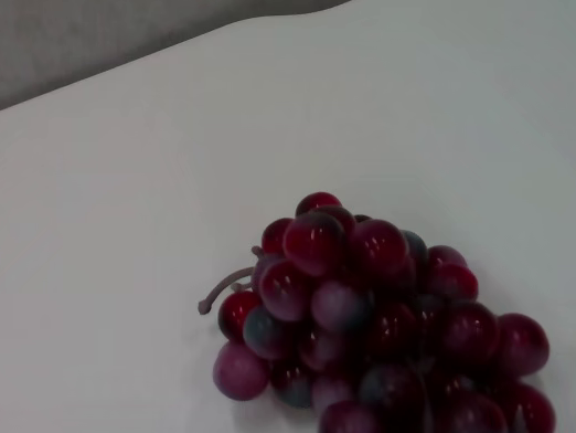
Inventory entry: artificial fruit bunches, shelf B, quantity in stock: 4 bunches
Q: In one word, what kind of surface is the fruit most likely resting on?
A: Table
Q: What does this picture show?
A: A bunch of shiny dark red and purple grapes with a brown stem lies on a plain white surface, with a grey area in the top left corner.
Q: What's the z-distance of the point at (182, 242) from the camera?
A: Roughly 26.2 cm
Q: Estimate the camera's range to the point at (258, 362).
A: Roughly 19.4 cm
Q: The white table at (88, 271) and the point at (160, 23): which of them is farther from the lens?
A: The point at (160, 23)
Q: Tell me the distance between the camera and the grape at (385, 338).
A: Roughly 17.3 cm
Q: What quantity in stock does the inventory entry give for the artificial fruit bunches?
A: The entry gives a quantity of 4 bunches in stock.
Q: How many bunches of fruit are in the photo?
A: One bunch
